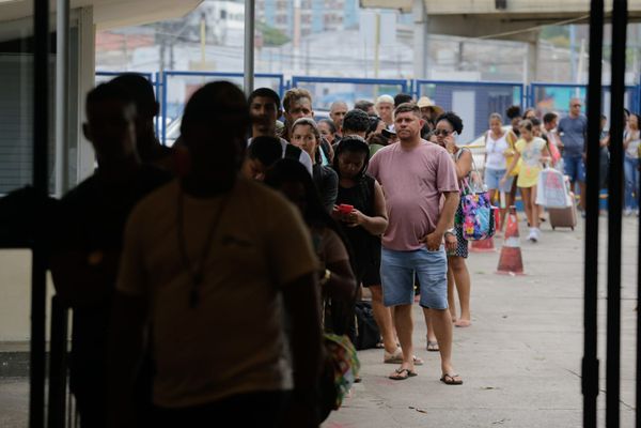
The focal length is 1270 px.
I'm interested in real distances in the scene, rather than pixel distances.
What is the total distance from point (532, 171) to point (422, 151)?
11475mm

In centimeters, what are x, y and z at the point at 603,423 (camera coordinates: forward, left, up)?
(807, -179, -132)

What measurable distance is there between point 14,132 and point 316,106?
24.2 metres

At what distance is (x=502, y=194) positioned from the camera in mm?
21312

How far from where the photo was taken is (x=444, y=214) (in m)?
9.01

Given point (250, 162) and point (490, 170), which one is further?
point (490, 170)

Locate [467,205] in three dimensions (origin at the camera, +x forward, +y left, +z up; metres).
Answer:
(11.05, -1.28, 0.07)

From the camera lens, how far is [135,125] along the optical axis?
453cm

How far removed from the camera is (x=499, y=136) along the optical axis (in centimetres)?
2116

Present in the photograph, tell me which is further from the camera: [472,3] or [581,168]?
[472,3]

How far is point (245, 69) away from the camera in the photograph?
8.96 metres

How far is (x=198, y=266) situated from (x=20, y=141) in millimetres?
5876

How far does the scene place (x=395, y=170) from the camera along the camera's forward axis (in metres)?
9.09

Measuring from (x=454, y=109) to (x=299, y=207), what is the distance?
62.6 ft

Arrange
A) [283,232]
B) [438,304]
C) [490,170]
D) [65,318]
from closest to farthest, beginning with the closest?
[283,232], [65,318], [438,304], [490,170]

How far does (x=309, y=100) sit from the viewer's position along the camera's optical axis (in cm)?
961

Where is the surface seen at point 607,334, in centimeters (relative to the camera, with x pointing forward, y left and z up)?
(500, -113, -47)

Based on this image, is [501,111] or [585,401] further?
[501,111]

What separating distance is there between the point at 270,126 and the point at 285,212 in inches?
122

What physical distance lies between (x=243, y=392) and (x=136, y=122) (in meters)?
1.41

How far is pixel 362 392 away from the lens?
8734 mm

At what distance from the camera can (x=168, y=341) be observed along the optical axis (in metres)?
3.73

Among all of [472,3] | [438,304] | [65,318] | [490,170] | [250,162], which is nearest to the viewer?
[65,318]
